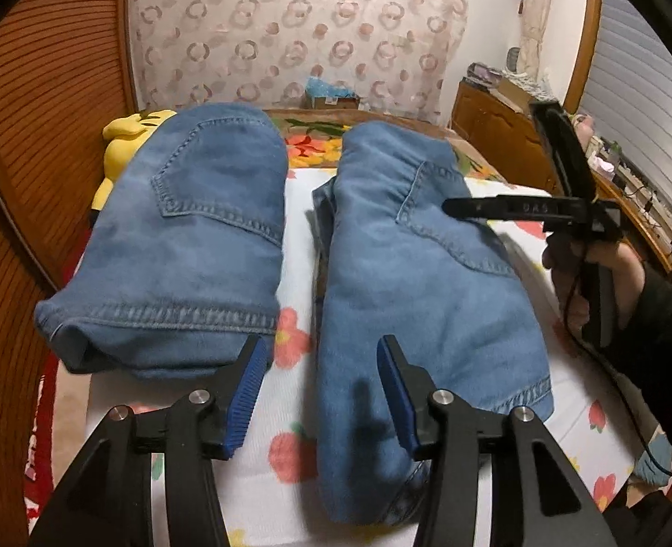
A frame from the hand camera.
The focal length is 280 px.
1. checking depth order, the wooden dresser at (499, 134) or point (440, 417) nearer the camera? Reply in plain English.
Measured from the camera, the closer of the wooden dresser at (499, 134) and point (440, 417) is point (440, 417).
2. Tell me the distance from the viewpoint to point (389, 299). Round it. Reply in plain English.
The camera sees point (389, 299) at a depth of 15cm.
3. Next: point (193, 328) or point (437, 397), which is closer to the camera? Reply in plain English.
Of point (437, 397) and point (193, 328), the one nearer the lens is point (437, 397).
4. Which object has the greater depth, point (426, 60) or point (249, 345)? Reply in plain English.
From the camera's viewpoint, the farther of point (426, 60) and point (249, 345) is point (426, 60).
5. Depth of point (499, 115) from the viewer? Round it. Reply in plain English.
From where the picture was taken, point (499, 115) is about 134cm away.
6. Q: distance between point (426, 60) and the wooden dresser at (499, 134)? Round it. Reply in plain English.
The Euclidean distance from point (426, 60) to the wooden dresser at (499, 134) measures 69cm.
7. Measure how far point (440, 417) and point (193, 328) are from each other. Round it. Reply in plain English.
The segment joining point (440, 417) and point (193, 328) has a length of 11cm.
